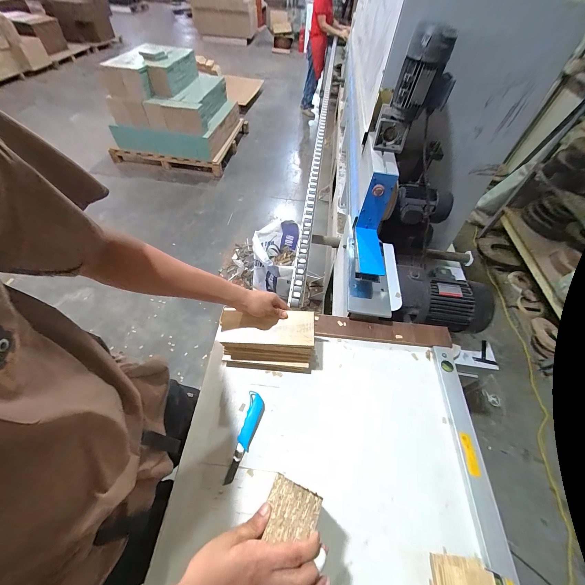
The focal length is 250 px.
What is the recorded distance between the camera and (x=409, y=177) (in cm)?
102.0

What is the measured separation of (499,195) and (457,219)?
1517mm

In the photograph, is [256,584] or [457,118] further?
[457,118]

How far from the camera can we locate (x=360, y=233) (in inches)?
37.79

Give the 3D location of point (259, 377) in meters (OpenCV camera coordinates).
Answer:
(-0.090, 0.235, 0.701)

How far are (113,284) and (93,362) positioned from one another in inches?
5.91

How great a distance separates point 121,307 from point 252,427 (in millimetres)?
1556

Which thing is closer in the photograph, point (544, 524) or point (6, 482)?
point (6, 482)

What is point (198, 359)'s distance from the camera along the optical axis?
5.184 ft

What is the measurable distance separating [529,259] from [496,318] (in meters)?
0.47

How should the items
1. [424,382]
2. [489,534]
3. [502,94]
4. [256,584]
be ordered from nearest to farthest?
[256,584] < [489,534] < [424,382] < [502,94]

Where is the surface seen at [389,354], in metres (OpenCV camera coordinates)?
(0.293, 0.189, 0.770)

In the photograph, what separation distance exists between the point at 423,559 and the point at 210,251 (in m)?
2.11

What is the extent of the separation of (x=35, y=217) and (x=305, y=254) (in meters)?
0.70

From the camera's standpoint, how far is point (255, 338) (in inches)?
24.82

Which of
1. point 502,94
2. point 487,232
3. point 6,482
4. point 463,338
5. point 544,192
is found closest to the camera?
point 6,482

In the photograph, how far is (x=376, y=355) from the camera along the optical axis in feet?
2.53

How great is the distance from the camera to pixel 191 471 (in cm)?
57.2

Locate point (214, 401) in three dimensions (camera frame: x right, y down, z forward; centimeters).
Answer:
(-20.7, 28.9, 67.5)

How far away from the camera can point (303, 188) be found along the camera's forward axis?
2.73 m

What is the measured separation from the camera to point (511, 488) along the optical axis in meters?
1.22

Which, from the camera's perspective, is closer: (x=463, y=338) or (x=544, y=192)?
(x=463, y=338)

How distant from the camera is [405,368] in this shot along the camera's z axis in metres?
0.75
